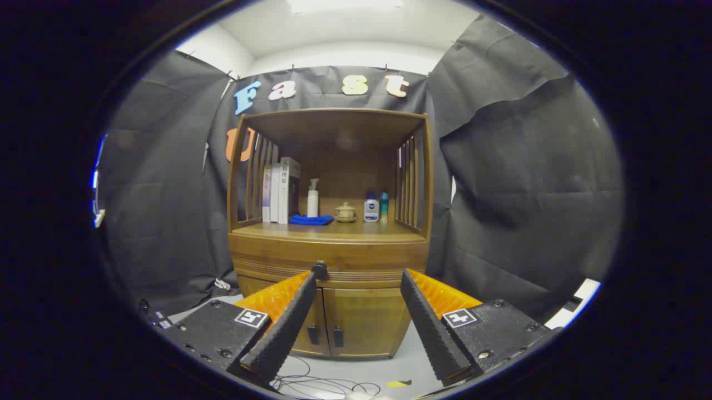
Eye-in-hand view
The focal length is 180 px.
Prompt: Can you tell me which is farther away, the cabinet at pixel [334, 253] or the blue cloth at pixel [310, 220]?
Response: blue cloth

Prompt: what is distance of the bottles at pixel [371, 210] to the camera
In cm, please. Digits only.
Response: 74.9

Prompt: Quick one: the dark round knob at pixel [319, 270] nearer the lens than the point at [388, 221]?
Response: Yes.

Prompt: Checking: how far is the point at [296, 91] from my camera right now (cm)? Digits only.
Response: 103.0

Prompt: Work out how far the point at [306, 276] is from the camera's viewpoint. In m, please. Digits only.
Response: 0.133

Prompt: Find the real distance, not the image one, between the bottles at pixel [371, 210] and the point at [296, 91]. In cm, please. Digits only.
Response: 116.7

